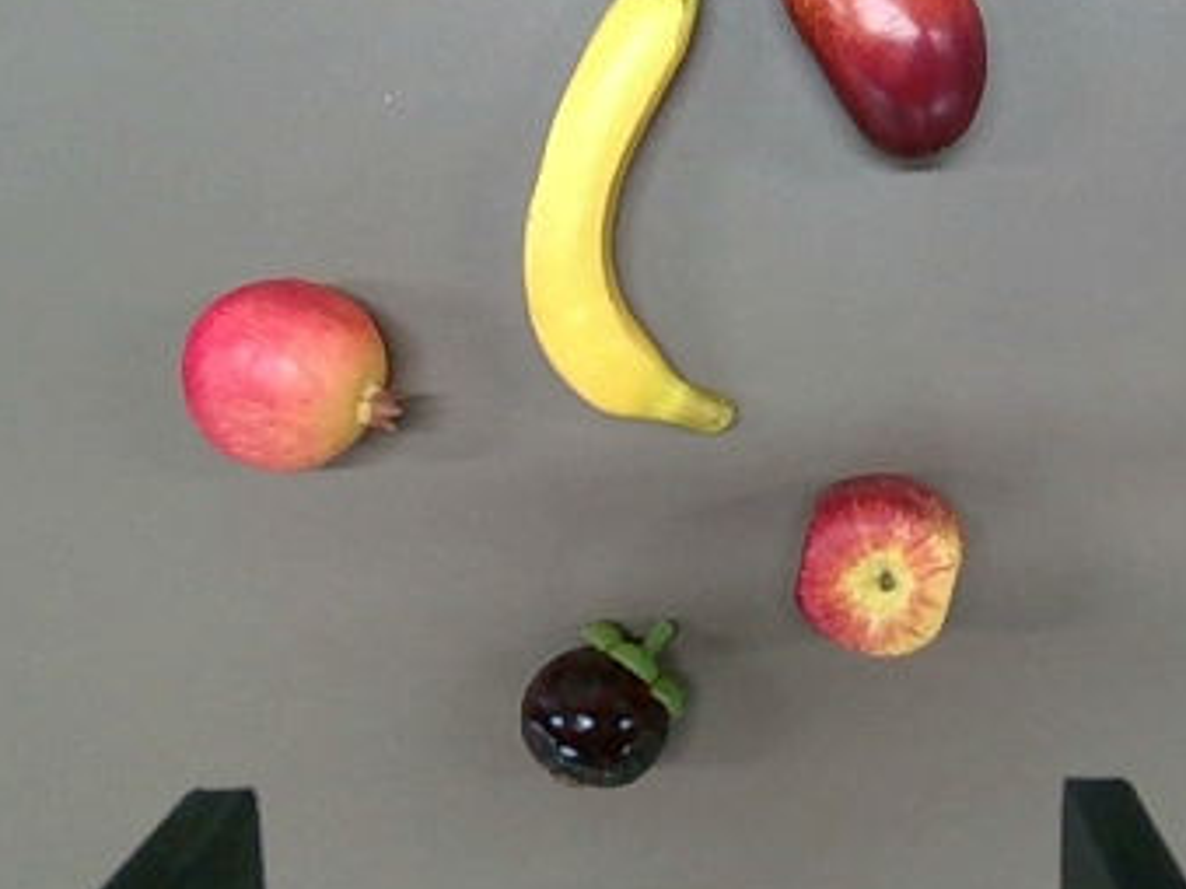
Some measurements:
What is the depth value of the red apple @ (879, 558) (centimetres)? Return JSON. Answer: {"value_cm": 52}
Edge to edge, how wide is the red apple @ (879, 558) (centimetres)? Return JSON. Answer: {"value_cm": 6}
Depth estimate for the curved yellow banana, please. [centimetres] Return JSON. Answer: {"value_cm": 54}
